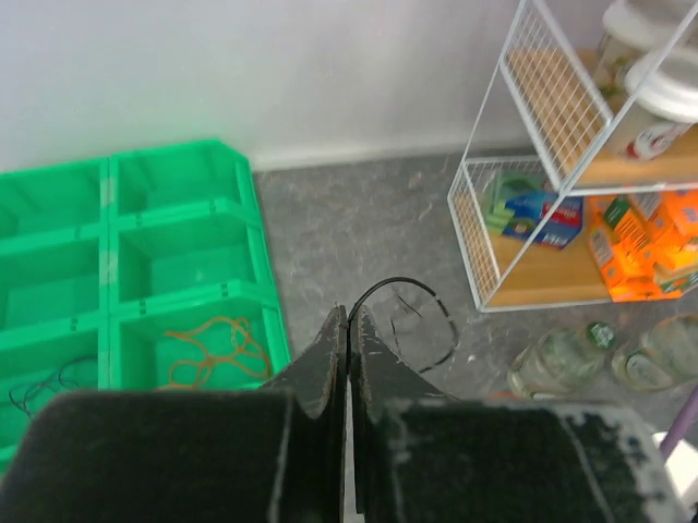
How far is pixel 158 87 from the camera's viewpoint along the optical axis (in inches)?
21.88

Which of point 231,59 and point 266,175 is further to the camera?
point 266,175

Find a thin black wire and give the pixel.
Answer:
(407, 279)

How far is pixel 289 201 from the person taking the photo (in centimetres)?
65.0

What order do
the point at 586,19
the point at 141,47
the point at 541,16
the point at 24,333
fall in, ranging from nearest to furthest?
the point at 541,16
the point at 24,333
the point at 141,47
the point at 586,19

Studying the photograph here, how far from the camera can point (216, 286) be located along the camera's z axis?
0.482m

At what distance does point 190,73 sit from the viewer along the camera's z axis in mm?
548

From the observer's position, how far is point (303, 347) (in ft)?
1.755

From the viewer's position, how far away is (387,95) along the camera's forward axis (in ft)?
2.094

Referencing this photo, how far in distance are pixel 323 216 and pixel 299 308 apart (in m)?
0.154

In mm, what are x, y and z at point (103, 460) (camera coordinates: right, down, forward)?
(-18, 14, 31)

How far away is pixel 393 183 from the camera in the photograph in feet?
2.232

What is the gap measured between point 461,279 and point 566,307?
148 mm

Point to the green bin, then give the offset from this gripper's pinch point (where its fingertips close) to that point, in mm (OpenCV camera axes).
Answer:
(250, 234), offset (-136, -56, 411)

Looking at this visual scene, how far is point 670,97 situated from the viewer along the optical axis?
315 millimetres

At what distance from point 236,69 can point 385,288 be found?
0.351 m

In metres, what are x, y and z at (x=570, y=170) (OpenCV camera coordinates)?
(0.184, -0.079, 0.363)

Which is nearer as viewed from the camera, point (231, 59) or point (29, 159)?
point (231, 59)

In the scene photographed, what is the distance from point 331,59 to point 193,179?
0.868 ft
